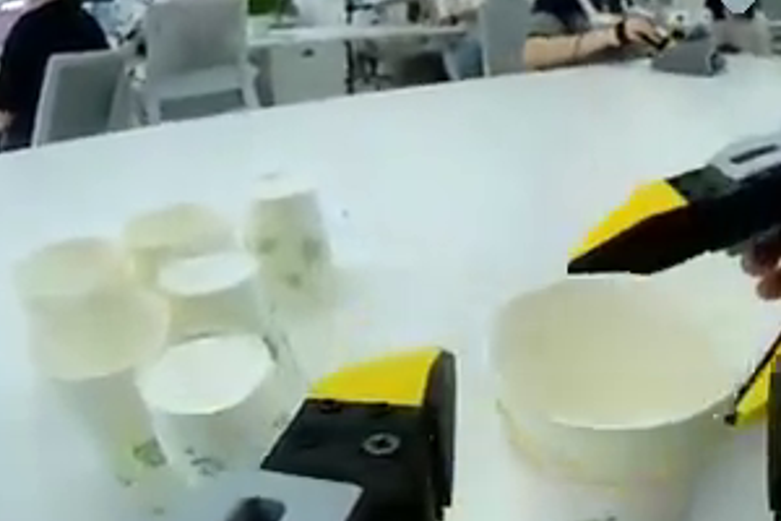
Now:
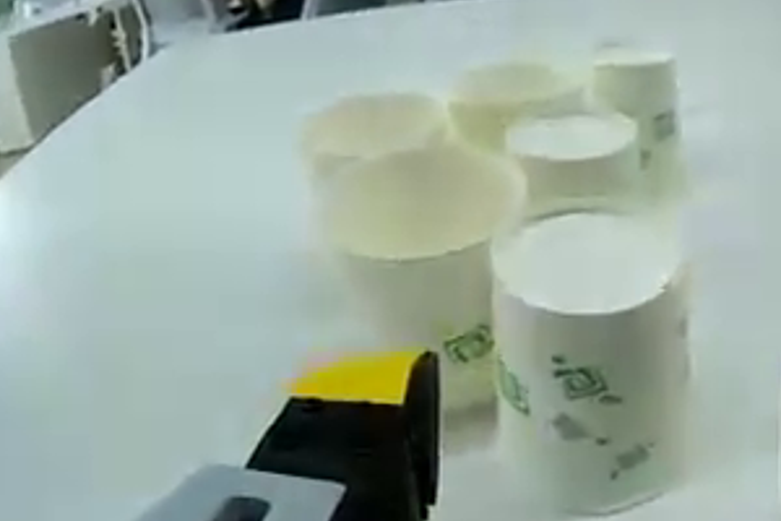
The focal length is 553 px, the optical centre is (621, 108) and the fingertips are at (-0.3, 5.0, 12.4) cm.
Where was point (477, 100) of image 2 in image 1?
[141, 243]
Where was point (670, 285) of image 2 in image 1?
[261, 389]
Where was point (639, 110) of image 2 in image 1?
[283, 239]
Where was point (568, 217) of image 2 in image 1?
[198, 342]
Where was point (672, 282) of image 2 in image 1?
[264, 387]
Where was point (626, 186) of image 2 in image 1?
[252, 310]
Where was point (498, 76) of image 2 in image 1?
[158, 220]
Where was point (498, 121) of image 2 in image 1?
[155, 261]
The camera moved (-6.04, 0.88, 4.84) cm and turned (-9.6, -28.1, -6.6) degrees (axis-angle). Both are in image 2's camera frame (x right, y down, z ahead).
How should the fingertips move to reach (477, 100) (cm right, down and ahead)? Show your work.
Same point in image 1: (141, 243)
Lens distortion: too large to triangulate
Depth by eye: about 25.3 cm
Right of the camera = (x - centre x) * depth / focal length = (477 - 621) * 25.3 / 553 = -6.6 cm
Down from the camera = (y - centre y) * depth / focal length = (100 - 108) * 25.3 / 553 = -0.4 cm
Offset = (right, down, depth) - fingertips = (-6.6, -0.4, 25.3) - (-0.3, 5.0, 12.4) = (-6.3, -5.4, 12.9) cm
Between the fingers? no
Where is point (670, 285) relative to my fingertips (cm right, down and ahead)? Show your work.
Same point in image 1: (261, 389)
Lens distortion: too large to triangulate
Depth by eye: about 13.5 cm
Right of the camera: about 1.2 cm
Down from the camera: about 4.5 cm
Offset = (right, down, depth) - fingertips = (1.2, 4.5, 13.5) - (-0.3, 5.0, 12.4) = (1.5, -0.5, 1.1) cm
Between the fingers? maybe
